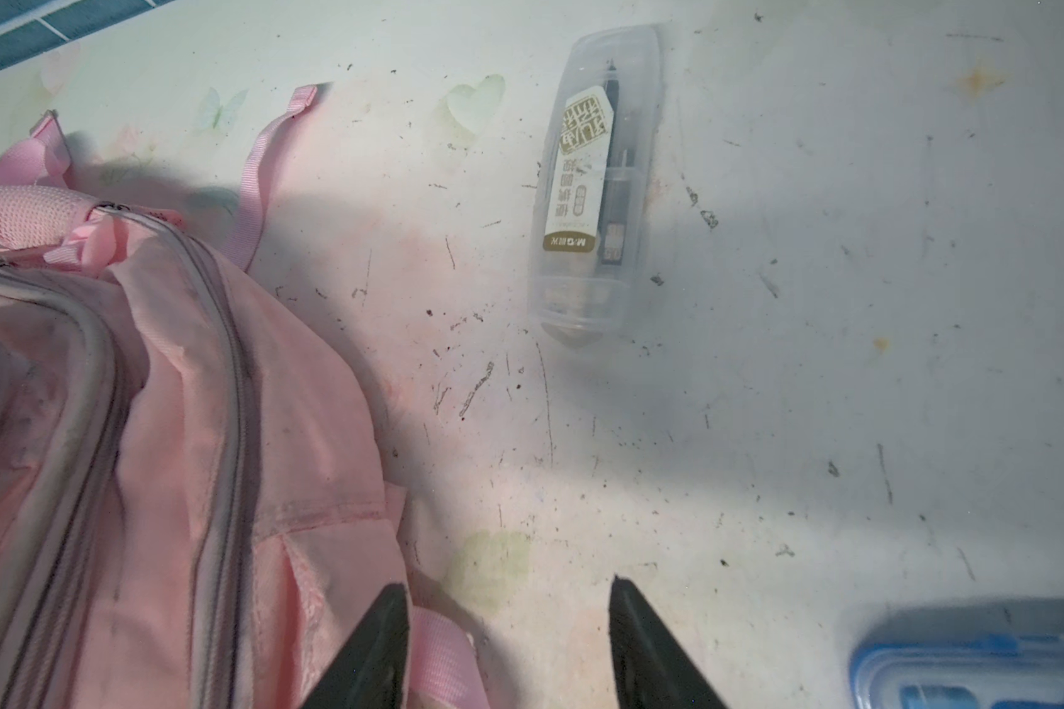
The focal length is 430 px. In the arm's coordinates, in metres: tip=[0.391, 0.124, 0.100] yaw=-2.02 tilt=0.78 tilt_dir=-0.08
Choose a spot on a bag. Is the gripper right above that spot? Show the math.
Bag: pixel (145, 509)
Spot straight below the gripper: (568, 546)
Error right in the image ≈ -0.132 m
Error up in the image ≈ 0.015 m
Image right, in the arm's axes = (cos(yaw), sin(yaw)) = (cos(-2.02), sin(-2.02)) = (-0.434, -0.901)
Image up, in the arm's axes = (-sin(yaw), cos(yaw)) = (0.901, -0.434)
Move = error right · image right + error up · image up = -0.132 · (-0.434, -0.901) + 0.015 · (0.901, -0.434) = (0.071, 0.112) m
New position = tip + move = (0.391, 0.124) + (0.071, 0.112) = (0.462, 0.236) m
Length of the move = √(0.071² + 0.112²) = 0.133 m
Lined up (within 0.02 m)? 0.133 ≥ 0.02, so no
